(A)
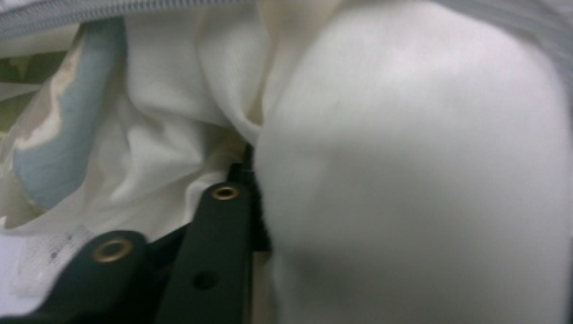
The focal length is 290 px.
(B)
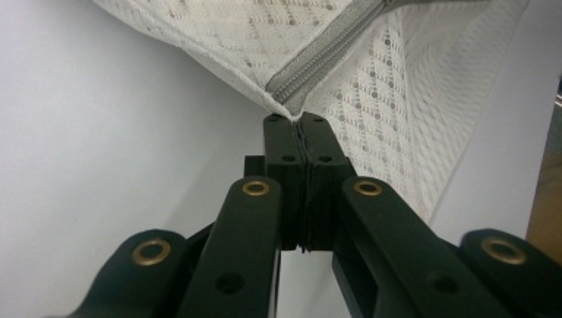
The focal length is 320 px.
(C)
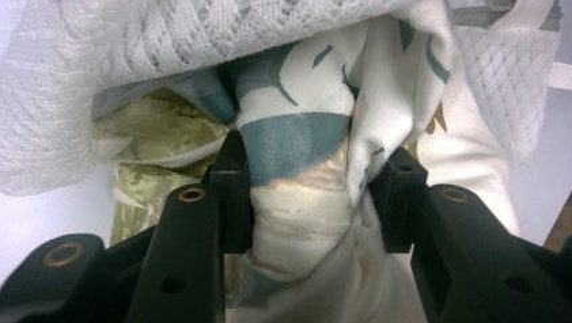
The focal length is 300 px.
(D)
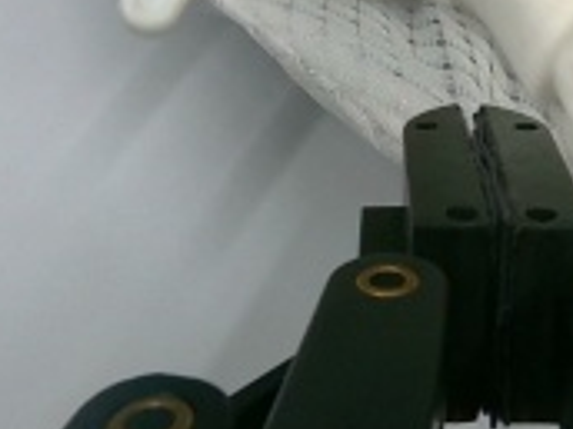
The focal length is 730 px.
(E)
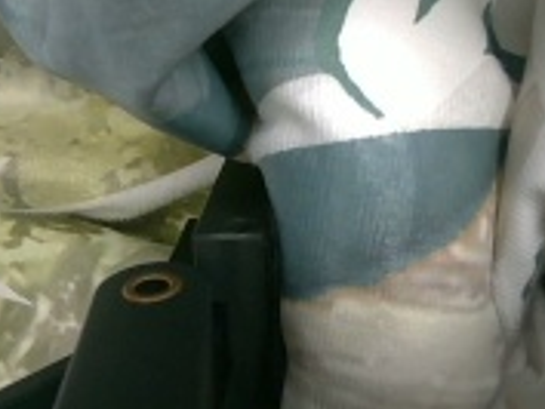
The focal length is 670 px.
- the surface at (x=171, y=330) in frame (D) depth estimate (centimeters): 16
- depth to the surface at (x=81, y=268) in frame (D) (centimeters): 16
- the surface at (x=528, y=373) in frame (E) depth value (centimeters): 9
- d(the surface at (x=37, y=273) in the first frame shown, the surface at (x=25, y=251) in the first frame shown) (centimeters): 1
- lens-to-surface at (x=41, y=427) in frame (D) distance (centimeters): 15
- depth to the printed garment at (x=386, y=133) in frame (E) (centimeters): 8
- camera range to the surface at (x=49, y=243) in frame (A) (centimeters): 10
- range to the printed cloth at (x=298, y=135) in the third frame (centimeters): 8
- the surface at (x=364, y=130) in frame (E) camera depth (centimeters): 8
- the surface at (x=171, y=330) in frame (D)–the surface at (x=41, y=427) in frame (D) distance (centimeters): 3
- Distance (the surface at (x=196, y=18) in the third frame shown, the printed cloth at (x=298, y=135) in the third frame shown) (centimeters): 4
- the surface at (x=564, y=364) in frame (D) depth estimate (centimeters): 8
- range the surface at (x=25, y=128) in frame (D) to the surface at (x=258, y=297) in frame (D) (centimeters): 7
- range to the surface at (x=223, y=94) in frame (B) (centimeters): 17
